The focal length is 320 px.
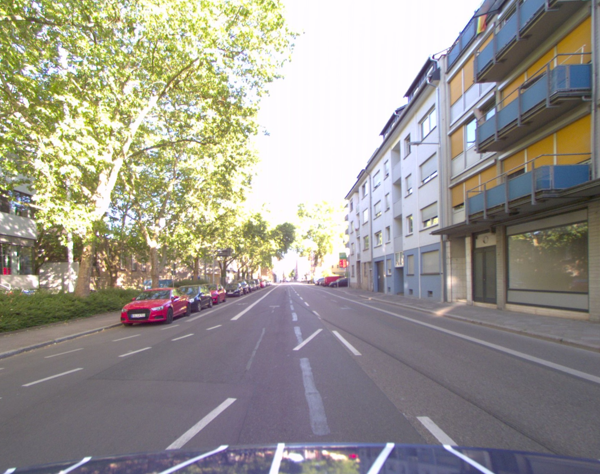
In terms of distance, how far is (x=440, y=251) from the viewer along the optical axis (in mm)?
18705

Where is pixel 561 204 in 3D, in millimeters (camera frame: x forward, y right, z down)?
(10097, 7563, -836)

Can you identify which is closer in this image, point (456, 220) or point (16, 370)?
point (16, 370)

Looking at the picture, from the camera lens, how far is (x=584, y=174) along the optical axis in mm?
9843

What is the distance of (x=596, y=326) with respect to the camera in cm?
930

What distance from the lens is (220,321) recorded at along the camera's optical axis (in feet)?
41.8

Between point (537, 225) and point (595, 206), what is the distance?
7.30 ft

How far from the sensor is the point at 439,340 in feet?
28.1

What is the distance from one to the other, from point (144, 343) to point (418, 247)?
18.0m

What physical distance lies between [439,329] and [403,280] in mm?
16430

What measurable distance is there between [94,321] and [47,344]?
4.89 m

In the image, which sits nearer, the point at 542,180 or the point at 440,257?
the point at 542,180

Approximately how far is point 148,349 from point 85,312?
24.4 feet

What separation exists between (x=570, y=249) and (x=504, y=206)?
473 centimetres

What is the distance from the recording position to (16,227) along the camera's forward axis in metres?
24.8

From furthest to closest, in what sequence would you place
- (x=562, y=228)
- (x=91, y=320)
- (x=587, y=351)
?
(x=91, y=320) > (x=562, y=228) > (x=587, y=351)

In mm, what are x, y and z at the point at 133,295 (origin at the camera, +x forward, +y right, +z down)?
(18888, -10255, 3579)

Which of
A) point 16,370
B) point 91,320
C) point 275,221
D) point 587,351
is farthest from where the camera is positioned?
point 275,221

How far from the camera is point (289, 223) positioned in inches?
1865

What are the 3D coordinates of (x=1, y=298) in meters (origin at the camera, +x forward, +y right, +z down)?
(10.90, -10.87, 2.25)

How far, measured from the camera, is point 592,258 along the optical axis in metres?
9.66

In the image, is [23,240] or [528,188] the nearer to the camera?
[528,188]

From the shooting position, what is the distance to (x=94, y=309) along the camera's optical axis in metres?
13.7
